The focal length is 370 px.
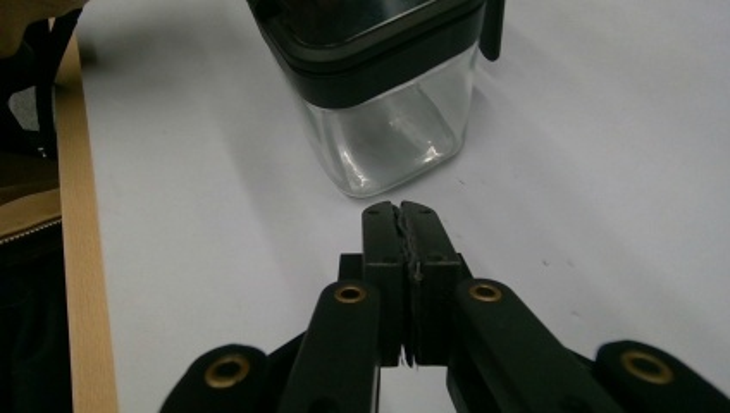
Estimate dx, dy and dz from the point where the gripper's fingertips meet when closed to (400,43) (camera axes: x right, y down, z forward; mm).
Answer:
(2, -58, 2)

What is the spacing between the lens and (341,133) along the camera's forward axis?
0.137 metres

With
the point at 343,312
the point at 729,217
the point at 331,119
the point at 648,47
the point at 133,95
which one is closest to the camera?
the point at 343,312

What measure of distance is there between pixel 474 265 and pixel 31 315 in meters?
0.258

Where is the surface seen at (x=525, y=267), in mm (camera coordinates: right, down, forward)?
(70, 26, 160)

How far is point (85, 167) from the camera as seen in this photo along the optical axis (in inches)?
9.11

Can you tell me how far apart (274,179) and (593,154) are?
0.162m

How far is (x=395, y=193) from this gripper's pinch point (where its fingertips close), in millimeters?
76

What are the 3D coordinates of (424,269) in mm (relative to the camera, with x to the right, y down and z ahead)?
(12, 12, 74)

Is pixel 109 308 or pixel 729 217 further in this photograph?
pixel 109 308

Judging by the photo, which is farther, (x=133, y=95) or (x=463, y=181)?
(x=133, y=95)

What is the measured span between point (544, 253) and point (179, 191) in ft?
0.623

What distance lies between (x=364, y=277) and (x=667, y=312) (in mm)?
136

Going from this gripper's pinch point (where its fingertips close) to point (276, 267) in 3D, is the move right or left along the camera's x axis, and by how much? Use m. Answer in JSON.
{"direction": "left", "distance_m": 0.051}

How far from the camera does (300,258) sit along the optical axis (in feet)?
0.585

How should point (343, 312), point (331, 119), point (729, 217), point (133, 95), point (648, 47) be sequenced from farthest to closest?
point (133, 95)
point (648, 47)
point (729, 217)
point (331, 119)
point (343, 312)

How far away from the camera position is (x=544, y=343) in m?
0.057

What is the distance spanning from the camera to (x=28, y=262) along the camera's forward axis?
24.7cm

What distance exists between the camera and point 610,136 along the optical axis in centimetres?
18.4

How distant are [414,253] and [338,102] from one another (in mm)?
62

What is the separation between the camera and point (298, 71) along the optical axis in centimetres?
11.5

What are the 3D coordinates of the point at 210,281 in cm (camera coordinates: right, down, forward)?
(-7.3, 3.6, 18.0)

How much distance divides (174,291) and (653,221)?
221 mm

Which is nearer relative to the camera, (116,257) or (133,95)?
(116,257)

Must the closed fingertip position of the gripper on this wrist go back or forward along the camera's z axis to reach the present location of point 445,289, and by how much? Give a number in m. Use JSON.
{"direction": "back", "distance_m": 0.037}

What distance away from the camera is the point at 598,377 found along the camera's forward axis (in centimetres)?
5.5

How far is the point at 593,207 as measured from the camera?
0.168 m
